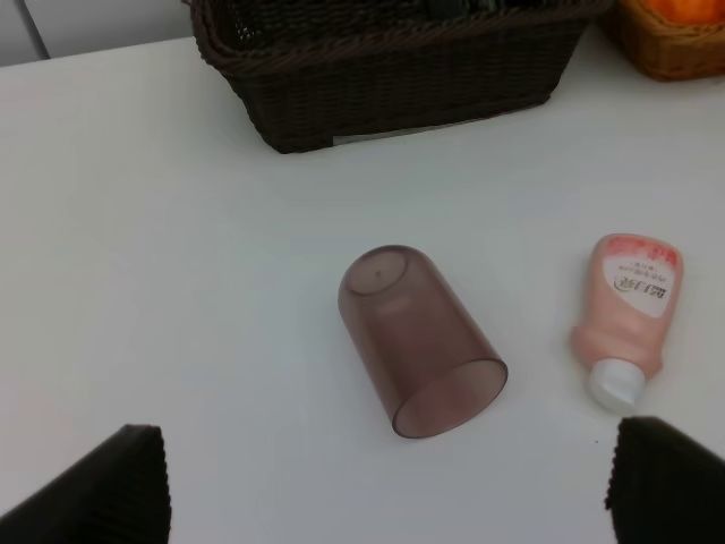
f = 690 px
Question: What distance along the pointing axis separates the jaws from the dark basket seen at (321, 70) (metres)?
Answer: 0.352

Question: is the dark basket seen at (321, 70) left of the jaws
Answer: yep

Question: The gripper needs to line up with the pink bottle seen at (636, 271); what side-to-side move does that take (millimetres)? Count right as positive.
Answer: 143

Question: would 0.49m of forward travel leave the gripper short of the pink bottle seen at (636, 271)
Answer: nope

